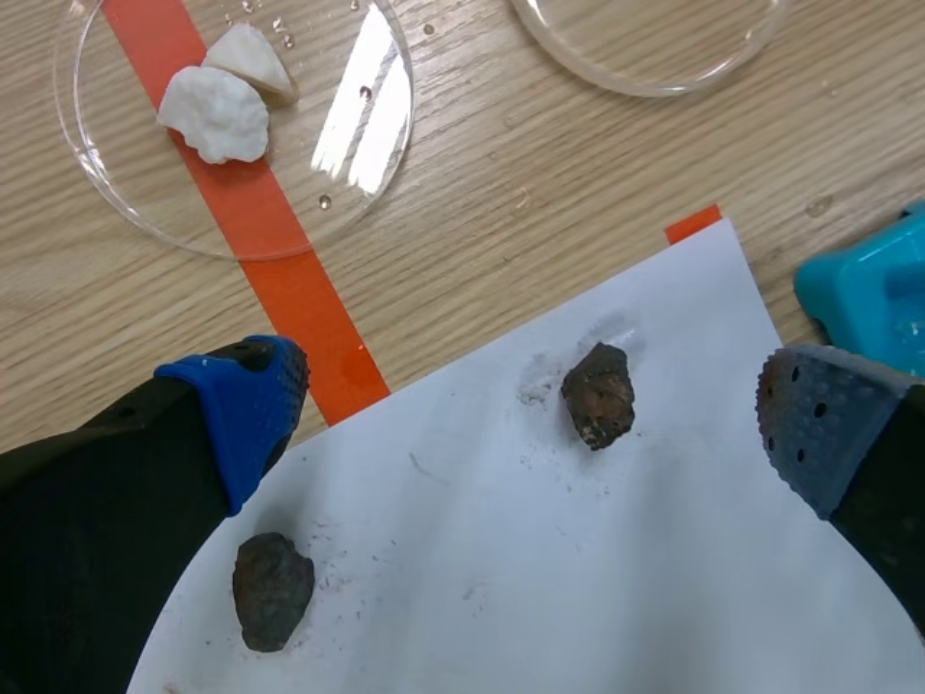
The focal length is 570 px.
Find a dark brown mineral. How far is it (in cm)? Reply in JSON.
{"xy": [597, 393], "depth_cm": 15.5}
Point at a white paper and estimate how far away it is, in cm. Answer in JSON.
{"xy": [578, 579], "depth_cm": 17.1}
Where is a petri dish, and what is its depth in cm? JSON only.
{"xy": [347, 159], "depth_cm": 16.1}
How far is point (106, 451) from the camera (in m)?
0.07
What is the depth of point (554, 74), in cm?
16.8
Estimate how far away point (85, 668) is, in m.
0.07
